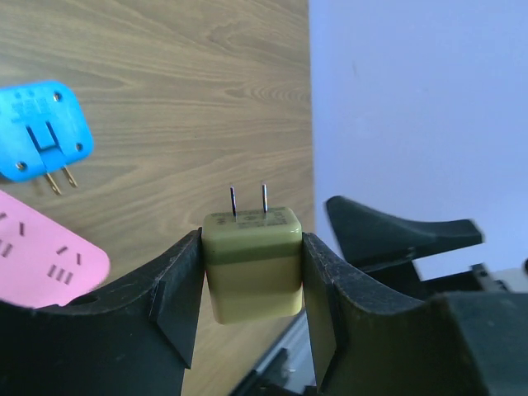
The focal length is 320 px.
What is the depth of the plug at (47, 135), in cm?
21.9
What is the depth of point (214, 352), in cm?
41.0
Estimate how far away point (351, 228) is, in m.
0.230
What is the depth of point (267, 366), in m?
0.526
